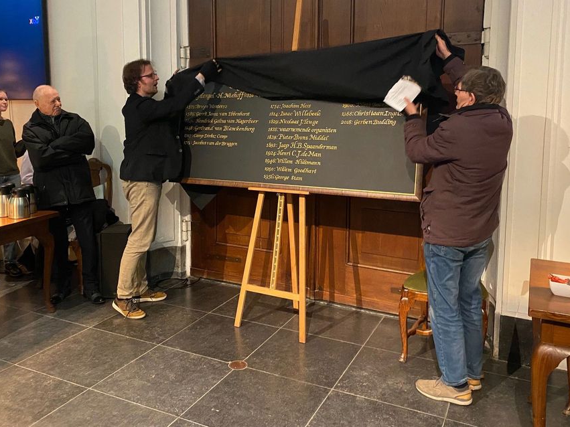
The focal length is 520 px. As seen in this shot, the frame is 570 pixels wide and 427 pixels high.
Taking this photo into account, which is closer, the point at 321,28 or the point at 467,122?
the point at 467,122

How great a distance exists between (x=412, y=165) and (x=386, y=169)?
0.53ft

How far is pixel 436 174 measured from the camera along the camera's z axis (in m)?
2.53

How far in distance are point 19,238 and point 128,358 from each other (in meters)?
1.16

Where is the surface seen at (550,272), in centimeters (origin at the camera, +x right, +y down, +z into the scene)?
(123, 27, 242)

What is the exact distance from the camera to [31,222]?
348 cm

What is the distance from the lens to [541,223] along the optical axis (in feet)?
9.46

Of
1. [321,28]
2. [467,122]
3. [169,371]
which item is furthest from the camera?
[321,28]

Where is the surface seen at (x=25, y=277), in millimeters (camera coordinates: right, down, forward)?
(-2338, 577, 4603)

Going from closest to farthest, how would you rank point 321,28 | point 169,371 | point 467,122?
point 467,122 < point 169,371 < point 321,28

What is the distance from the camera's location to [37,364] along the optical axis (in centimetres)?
300

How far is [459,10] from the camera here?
3306mm

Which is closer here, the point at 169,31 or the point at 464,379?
the point at 464,379

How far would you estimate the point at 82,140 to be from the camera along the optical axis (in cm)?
380

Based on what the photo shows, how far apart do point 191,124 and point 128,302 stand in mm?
1409

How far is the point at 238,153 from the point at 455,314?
1865 mm

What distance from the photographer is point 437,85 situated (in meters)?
2.91

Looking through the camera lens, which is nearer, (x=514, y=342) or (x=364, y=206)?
(x=514, y=342)

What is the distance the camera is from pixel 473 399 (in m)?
2.69

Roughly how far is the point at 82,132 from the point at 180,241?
1302 millimetres

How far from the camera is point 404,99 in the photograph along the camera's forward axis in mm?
2851

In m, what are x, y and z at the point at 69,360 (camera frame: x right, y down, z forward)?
(-1.29, 0.88, 3.06)

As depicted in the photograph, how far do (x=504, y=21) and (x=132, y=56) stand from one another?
9.35 feet
